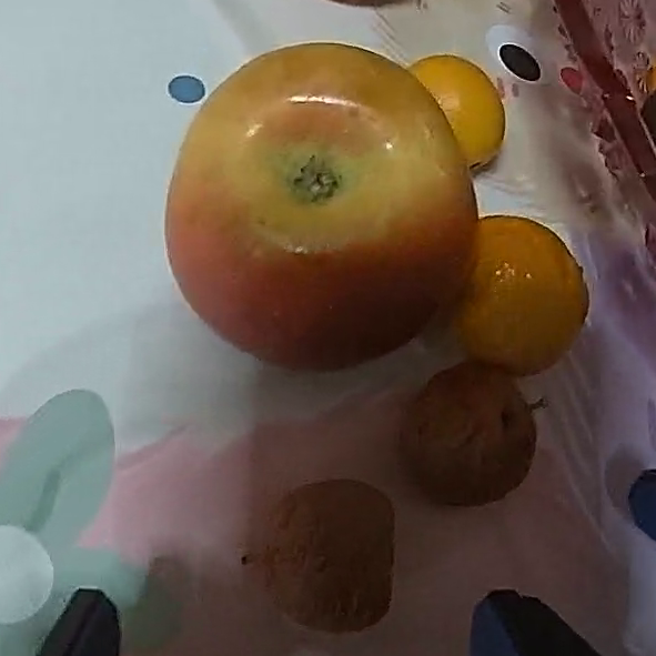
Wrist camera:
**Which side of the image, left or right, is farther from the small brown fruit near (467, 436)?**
Left.

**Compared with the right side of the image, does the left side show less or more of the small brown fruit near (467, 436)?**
Less.

